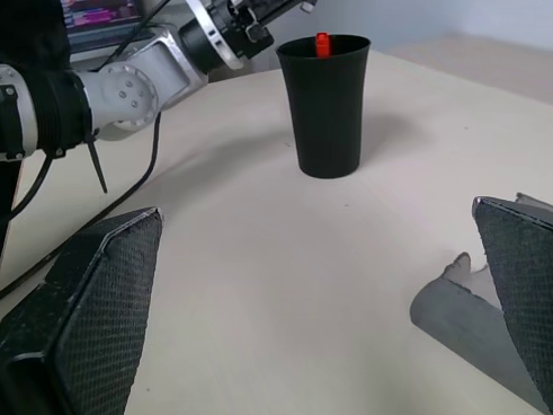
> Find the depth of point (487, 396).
About 21.3 cm.
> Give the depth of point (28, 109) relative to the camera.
About 30.0 cm.
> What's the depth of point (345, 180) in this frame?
About 41.1 cm.
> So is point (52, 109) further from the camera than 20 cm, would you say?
Yes.
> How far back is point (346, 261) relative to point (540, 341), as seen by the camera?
About 23.3 cm.
